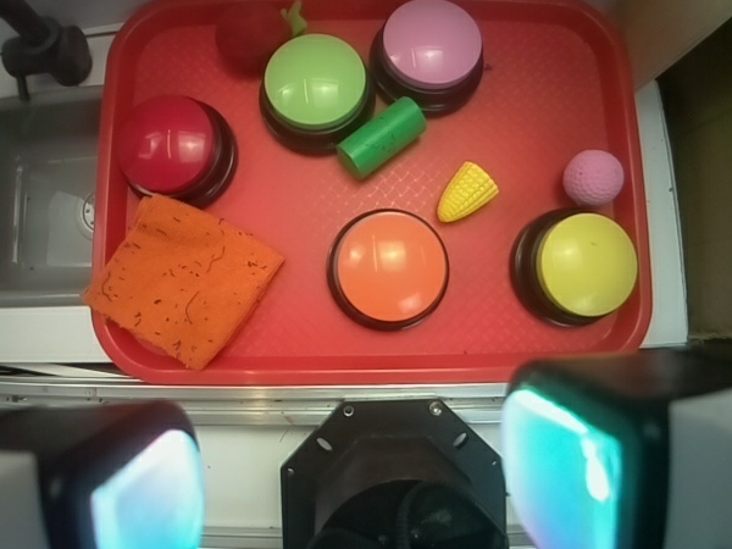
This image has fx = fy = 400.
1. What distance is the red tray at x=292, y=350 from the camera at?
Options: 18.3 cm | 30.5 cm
30.5 cm
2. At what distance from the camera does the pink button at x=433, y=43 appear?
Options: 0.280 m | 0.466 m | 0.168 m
0.280 m
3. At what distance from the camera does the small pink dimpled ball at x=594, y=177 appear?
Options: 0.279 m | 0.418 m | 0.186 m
0.279 m
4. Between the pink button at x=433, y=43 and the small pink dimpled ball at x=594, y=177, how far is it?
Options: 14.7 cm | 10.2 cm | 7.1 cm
14.7 cm
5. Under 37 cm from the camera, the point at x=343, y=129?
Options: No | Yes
Yes
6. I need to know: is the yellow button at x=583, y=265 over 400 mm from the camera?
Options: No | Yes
No
